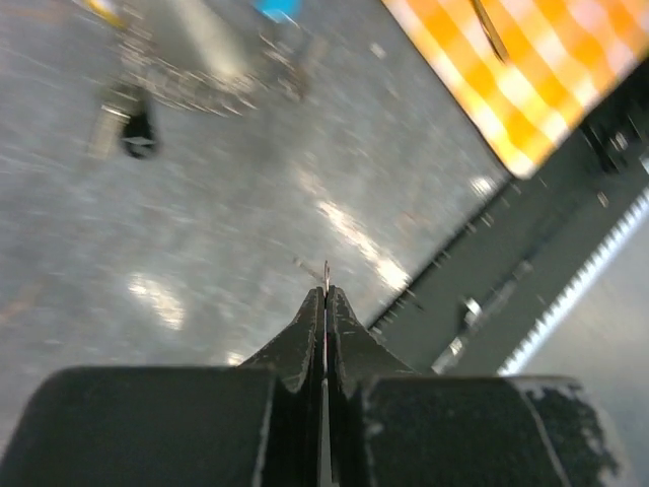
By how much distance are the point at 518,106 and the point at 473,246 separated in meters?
0.123

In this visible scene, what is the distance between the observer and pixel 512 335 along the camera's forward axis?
0.347m

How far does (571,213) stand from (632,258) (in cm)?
9.1

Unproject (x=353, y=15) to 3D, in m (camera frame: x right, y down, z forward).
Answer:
(0.017, -0.171, 0.294)

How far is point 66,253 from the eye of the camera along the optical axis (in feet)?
0.821

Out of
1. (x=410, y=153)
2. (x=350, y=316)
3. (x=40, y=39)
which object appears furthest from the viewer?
(x=410, y=153)

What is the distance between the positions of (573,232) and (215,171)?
0.315 meters

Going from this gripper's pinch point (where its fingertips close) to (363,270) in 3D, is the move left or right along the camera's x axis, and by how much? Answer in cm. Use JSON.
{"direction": "right", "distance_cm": 2.7}

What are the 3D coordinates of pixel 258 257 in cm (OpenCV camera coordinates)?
(-5.2, 0.9, 28.4)

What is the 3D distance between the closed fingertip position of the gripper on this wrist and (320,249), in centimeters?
14.9

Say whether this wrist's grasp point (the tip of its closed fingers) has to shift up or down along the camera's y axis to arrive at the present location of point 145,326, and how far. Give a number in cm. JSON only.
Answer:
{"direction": "down", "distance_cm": 3.6}

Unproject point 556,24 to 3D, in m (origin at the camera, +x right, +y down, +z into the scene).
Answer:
(0.194, -0.189, 0.338)

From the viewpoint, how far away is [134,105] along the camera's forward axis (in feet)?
0.841

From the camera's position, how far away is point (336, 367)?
7.9cm

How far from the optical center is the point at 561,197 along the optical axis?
35.5 cm

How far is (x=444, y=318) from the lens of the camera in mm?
328

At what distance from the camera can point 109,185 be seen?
0.836 feet

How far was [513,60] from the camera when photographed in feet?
1.081

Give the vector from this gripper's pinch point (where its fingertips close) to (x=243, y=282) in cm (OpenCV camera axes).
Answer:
(-6.0, 0.8, 13.3)

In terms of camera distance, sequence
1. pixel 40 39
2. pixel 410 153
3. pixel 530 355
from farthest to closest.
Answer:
1. pixel 530 355
2. pixel 410 153
3. pixel 40 39

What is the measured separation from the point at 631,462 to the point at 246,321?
41.4cm

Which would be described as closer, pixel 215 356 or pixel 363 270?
pixel 215 356

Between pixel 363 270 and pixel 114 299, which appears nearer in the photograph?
pixel 114 299

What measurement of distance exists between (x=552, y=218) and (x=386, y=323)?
0.180 m

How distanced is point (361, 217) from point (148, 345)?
175 millimetres

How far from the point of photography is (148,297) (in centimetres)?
26.5

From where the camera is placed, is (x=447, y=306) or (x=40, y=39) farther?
(x=447, y=306)
